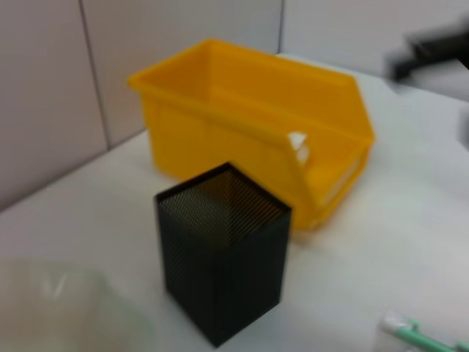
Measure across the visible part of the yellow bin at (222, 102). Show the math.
Actual size: about 25.6 cm
Edge pixels: (137, 73), (363, 169)
Size in the image = sqrt((363 - 137)^2 + (169 - 73)^2) = 246 px
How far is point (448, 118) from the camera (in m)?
0.636
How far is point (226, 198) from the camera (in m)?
0.368
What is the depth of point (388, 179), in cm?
52.3
